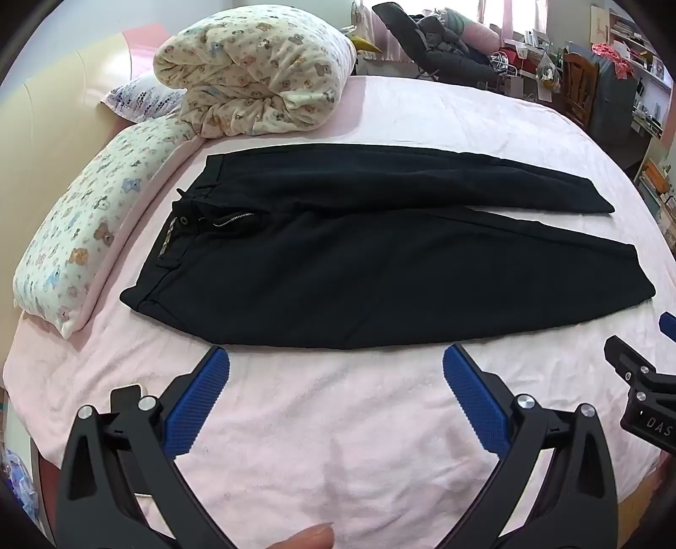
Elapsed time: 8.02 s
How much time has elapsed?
8.02 s
Estimate the real-world distance between the pink blanket at (338,444) and the folded bear-print quilt at (253,71).
Looks like 66.4 centimetres.
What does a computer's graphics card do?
It renders images and video for display on a screen.
Out of the spot at pixel (232,96) and the pink blanket at (338,444), which one is the farther away?
My answer is the spot at pixel (232,96).
Give the depth of the folded bear-print quilt at (253,71) relative to the camera.
It's about 41.8 centimetres away.
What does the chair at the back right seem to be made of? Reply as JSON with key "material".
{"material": "wood"}
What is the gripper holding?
nothing
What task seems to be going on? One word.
folding
